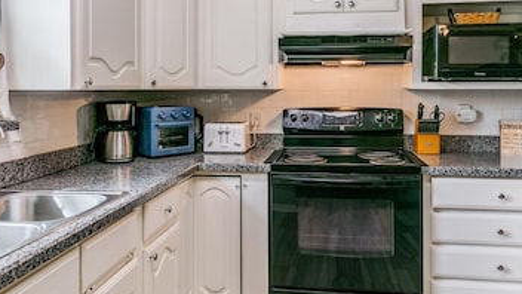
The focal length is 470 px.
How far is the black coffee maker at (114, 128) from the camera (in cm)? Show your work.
Edges: (114, 100), (114, 163)
True size: about 33.3 cm
Apparent size = 163 - 100 = 63 px
Distance = focal length * true size / apparent size = 470 * 33.3 / 63 = 248.4 cm
